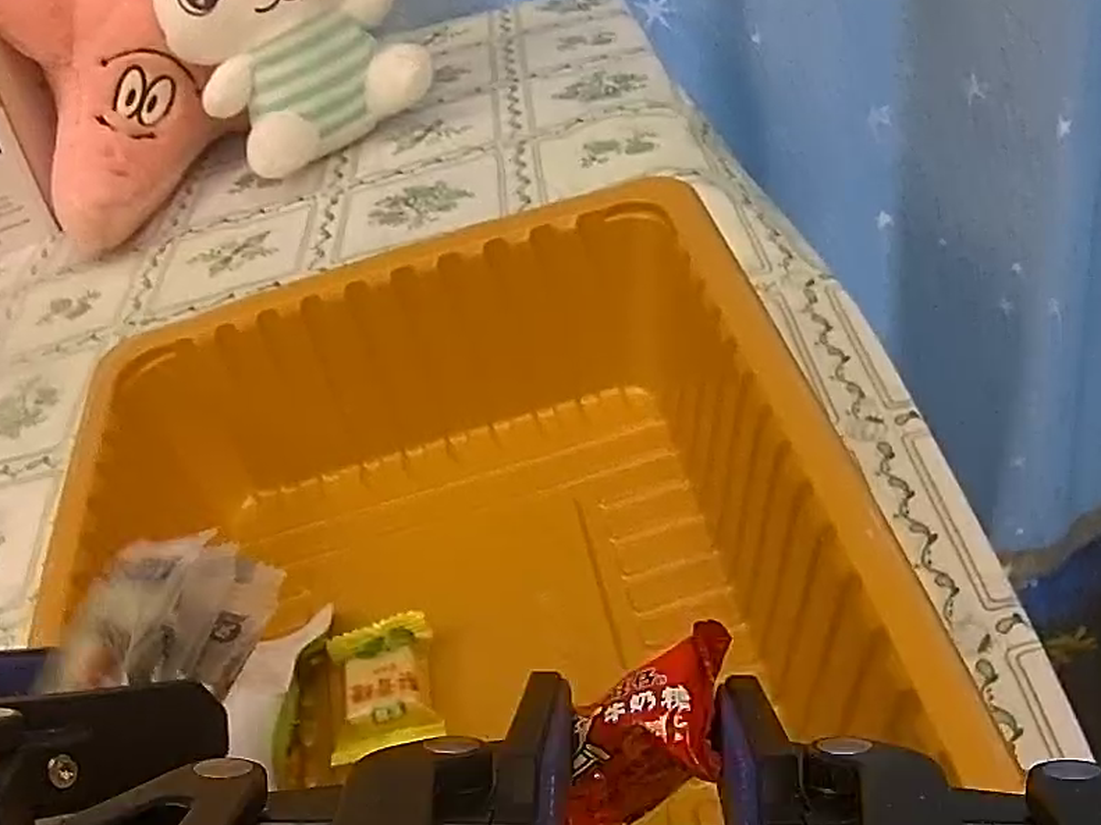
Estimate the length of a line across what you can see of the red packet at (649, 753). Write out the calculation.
Real size ≈ 1.6 cm
Edges: (607, 695), (676, 789)
Size in the image = √((676 − 607)² + (789 − 695)²) = 117 px
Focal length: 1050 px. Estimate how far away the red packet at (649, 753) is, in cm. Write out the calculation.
Depth = focal length × real size ÷ size in the image = 1050 × 1.6 ÷ 117 = 14.4 cm
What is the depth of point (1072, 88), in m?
0.744
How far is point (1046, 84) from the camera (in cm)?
74.5
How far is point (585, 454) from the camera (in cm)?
35.4
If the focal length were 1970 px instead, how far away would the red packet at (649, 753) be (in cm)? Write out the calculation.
Depth = focal length × real size ÷ size in the image = 1970 × 1.6 ÷ 117 = 26.9 cm
